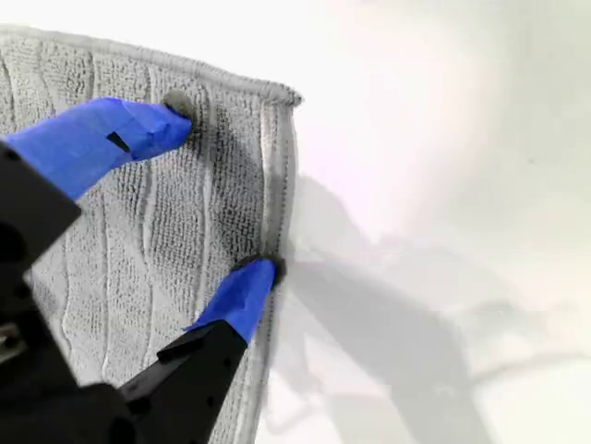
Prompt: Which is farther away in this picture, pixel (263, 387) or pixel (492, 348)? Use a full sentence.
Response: Between pixel (263, 387) and pixel (492, 348), the one lying at greater depth is pixel (263, 387).

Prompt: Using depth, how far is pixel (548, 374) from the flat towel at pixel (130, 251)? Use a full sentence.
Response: The estimated distance from the flat towel at pixel (130, 251) to pixel (548, 374) is 154 millimeters.

